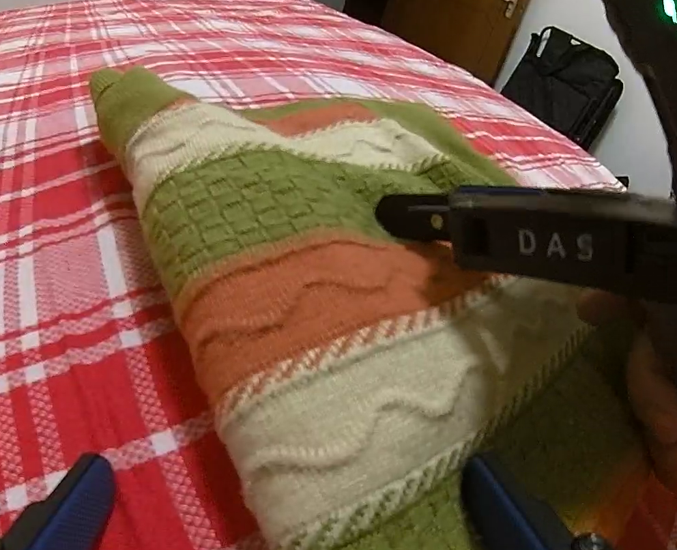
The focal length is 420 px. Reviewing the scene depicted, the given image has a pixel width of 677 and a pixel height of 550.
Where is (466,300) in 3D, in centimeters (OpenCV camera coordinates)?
(4.1, 0.7, 12.8)

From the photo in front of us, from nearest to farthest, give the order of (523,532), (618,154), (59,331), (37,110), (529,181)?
(523,532) < (59,331) < (37,110) < (529,181) < (618,154)

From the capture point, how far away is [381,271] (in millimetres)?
124

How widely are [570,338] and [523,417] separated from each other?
0.131ft

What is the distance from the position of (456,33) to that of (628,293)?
263.1 centimetres

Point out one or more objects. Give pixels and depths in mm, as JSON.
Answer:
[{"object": "black bag", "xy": [570, 77], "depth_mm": 1686}]

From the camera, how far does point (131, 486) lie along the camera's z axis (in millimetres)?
94

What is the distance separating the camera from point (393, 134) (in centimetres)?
22.4

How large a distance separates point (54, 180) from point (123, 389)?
0.460ft

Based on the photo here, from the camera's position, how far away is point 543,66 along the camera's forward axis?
1.813 metres

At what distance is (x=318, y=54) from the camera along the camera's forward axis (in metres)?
0.496

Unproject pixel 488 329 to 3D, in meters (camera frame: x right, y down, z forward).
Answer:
(0.047, 0.016, 0.122)

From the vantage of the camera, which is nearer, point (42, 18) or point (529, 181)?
point (529, 181)

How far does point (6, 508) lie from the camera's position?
0.242 ft

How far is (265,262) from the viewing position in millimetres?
114

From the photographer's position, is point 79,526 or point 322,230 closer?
point 79,526

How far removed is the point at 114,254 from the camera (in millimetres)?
156

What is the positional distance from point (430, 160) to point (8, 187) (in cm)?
22.8
